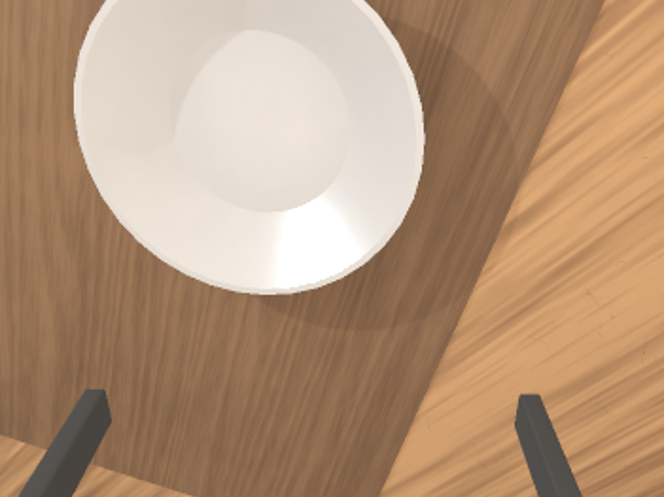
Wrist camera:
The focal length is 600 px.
<question>how far away is the plate @ <248, 118> from the camera in this shot</question>
<answer>Maybe 254 mm.</answer>
<question>Can you tell how far the spot at pixel <69, 299> is from the camera?</question>
<answer>Approximately 319 mm.</answer>
<question>Camera-to-spot at pixel <182, 121> range?</question>
<answer>260 mm, roughly.</answer>
